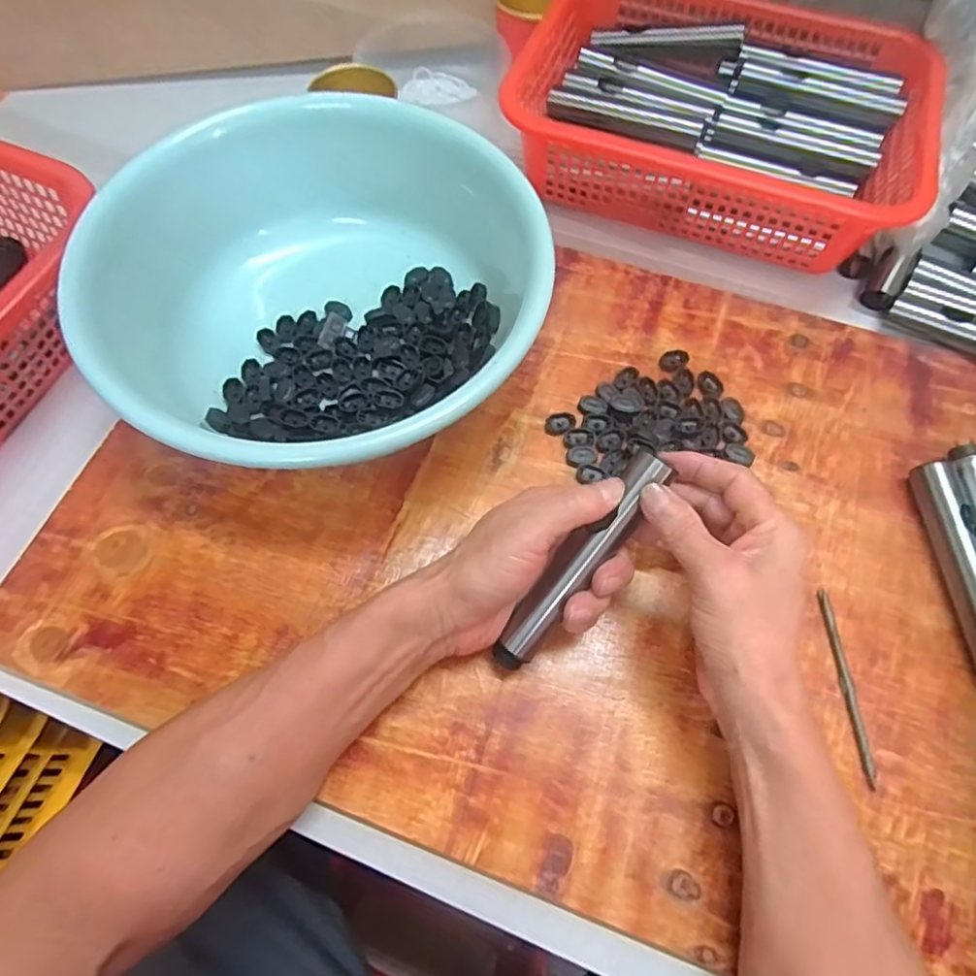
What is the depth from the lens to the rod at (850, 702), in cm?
37.3
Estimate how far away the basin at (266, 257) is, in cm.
42.6
